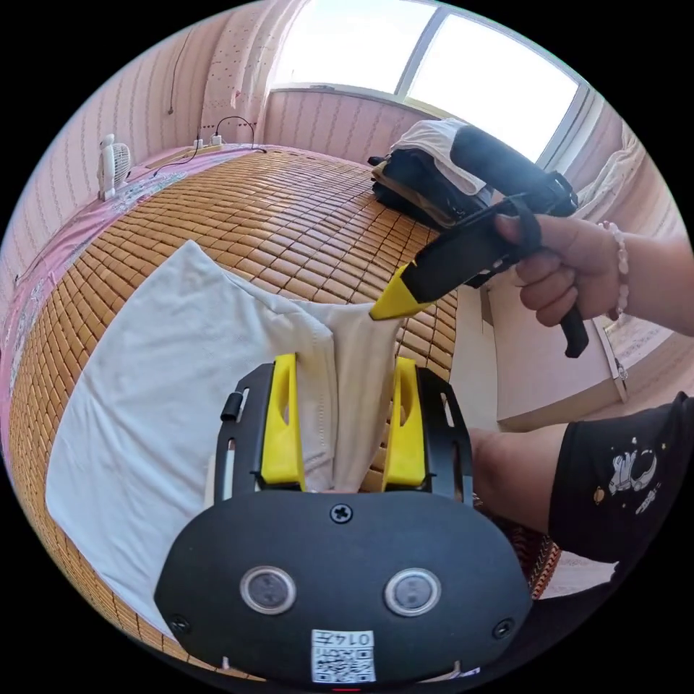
Range to the white long sleeve at (167,360), in cm? 15.6 cm
Depth reading at the bamboo mat at (289,210), in cm? 31.9 cm
Estimate how far the spot at pixel (306,521) lies from the spot at pixel (428,238) in the physical scene. In cm, please. 49.0 cm
Find the distance between the spot at pixel (415,456) and the camera. In cm, please. 6.6 cm
What is the distance between the camera and the spot at pixel (306,521), in cm? 4.3 cm
Which is farther away in this picture, the spot at pixel (310,242) or the spot at pixel (428,238)? the spot at pixel (428,238)
